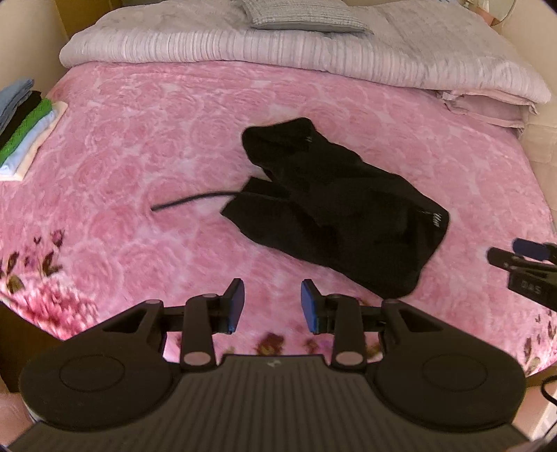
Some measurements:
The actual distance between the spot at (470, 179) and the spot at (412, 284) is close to 0.400 m.
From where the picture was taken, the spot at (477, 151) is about 0.599 m away.
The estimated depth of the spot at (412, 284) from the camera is 0.390 m.
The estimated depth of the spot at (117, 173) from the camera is 0.503 m.
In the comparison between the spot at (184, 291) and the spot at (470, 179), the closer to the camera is the spot at (184, 291).
